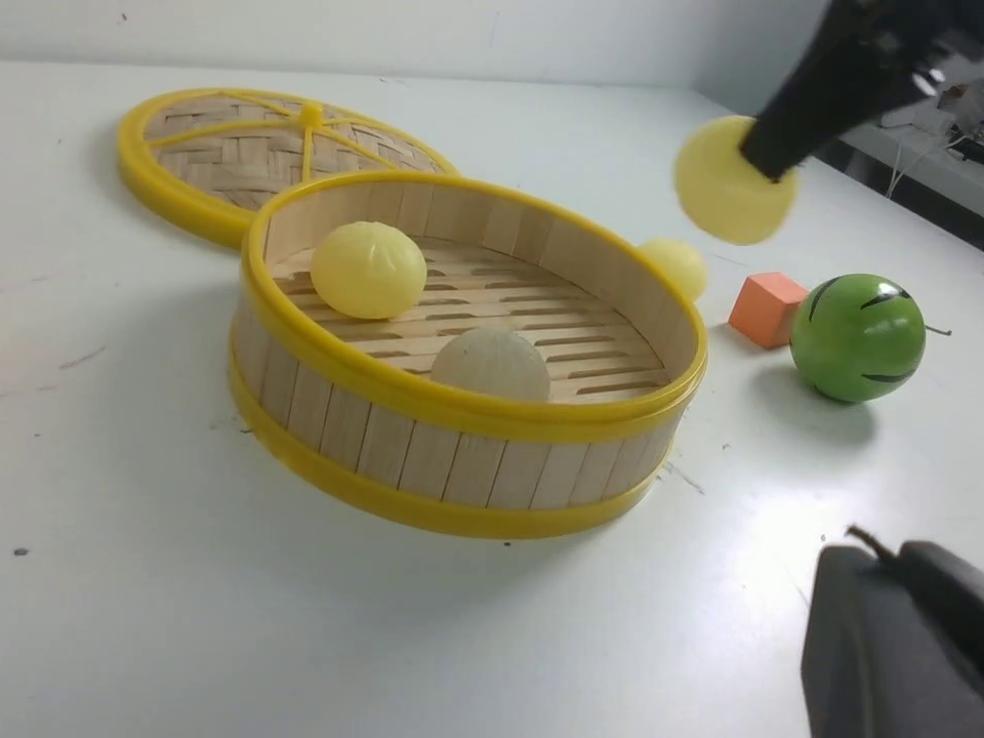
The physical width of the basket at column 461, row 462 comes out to 7.7 inches.
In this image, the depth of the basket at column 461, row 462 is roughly 14.3 inches.
